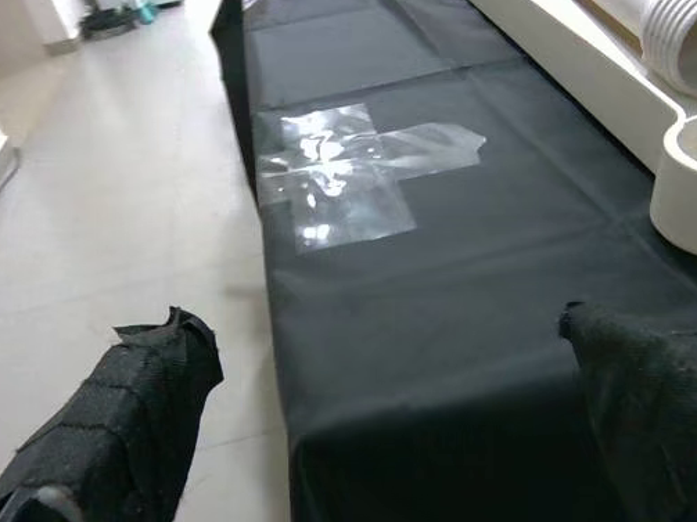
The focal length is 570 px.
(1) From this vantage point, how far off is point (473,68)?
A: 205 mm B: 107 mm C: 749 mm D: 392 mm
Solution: D
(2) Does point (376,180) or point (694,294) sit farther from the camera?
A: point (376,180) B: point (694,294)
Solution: A
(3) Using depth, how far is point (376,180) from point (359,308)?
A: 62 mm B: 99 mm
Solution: B
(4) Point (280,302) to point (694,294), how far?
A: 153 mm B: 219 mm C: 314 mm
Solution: A
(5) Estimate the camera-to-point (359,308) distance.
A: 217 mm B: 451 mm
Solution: A
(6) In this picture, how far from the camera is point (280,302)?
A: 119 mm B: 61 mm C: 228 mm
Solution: C
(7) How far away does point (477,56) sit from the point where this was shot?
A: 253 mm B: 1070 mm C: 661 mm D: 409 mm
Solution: D
